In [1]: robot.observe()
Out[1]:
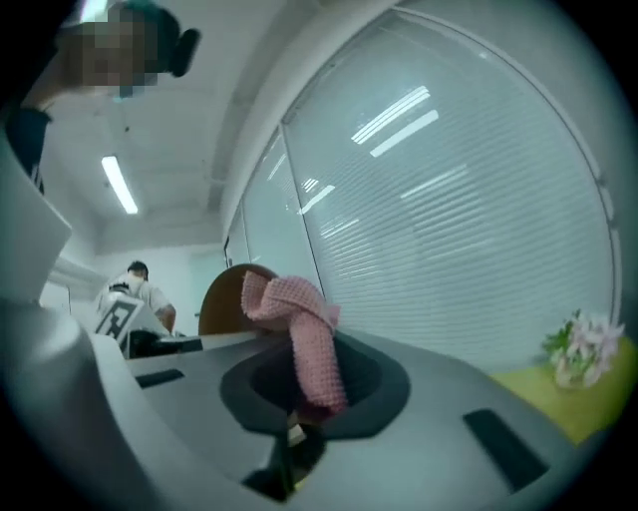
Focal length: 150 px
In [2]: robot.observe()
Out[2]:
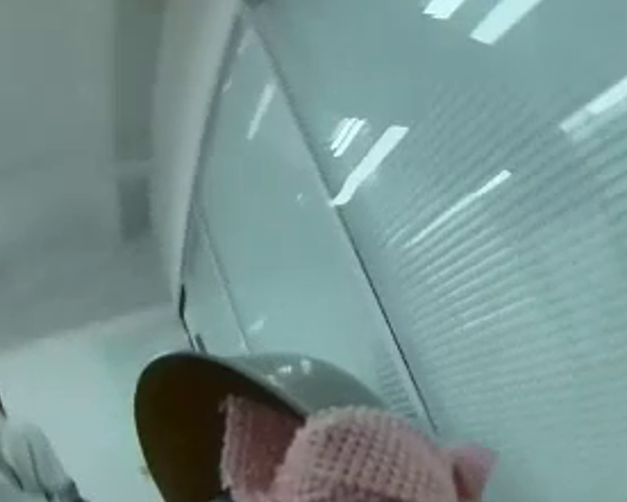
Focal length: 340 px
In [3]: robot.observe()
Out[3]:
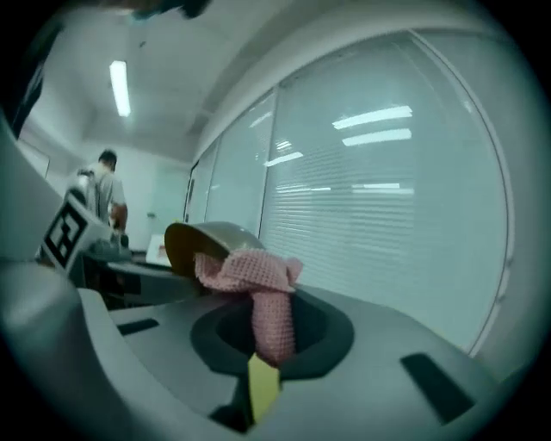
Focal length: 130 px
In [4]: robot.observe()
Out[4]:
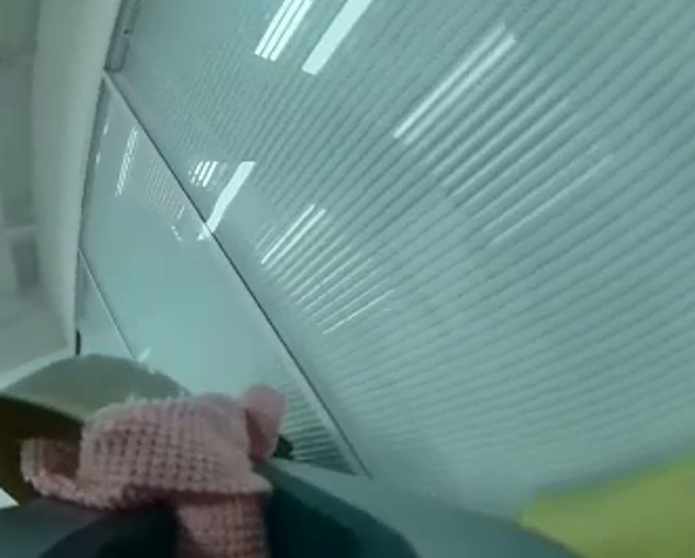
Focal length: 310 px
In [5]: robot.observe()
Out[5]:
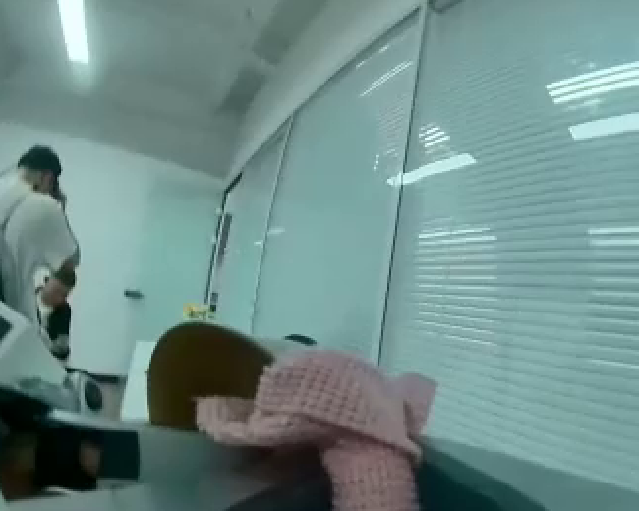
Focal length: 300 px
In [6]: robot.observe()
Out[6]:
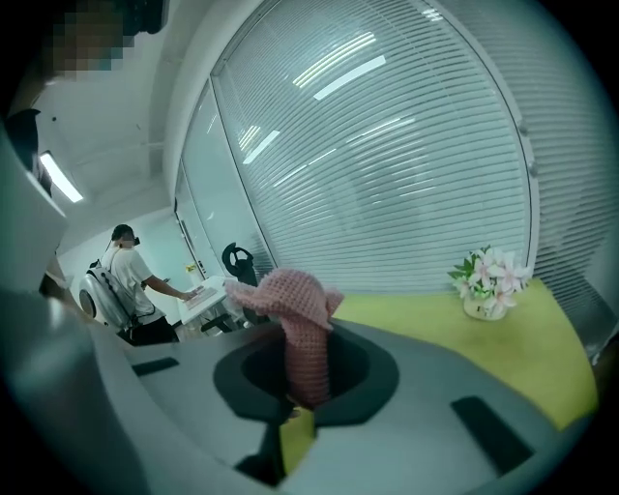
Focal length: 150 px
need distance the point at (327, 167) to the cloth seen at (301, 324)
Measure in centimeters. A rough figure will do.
Just about 48 centimeters.

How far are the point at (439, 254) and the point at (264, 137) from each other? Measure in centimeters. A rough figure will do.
About 79 centimeters.

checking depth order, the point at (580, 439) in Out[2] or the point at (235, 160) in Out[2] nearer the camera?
The point at (580, 439) in Out[2].

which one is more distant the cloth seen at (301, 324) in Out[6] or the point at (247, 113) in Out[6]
I think the point at (247, 113) in Out[6].

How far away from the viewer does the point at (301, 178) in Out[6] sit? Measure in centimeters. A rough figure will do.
Roughly 53 centimeters from the viewpoint.

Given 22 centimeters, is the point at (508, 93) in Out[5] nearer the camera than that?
no

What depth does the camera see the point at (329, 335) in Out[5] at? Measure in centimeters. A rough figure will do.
Maybe 94 centimeters.

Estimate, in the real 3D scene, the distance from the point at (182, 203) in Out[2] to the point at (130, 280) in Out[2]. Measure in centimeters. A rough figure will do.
About 186 centimeters apart.

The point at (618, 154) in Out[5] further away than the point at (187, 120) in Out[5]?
no

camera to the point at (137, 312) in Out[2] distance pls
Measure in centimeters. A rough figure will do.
336 centimeters.

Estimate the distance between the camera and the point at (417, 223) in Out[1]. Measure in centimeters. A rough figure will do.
Its depth is about 40 centimeters.

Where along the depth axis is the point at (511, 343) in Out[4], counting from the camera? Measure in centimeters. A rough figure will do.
It's roughly 48 centimeters from the lens.

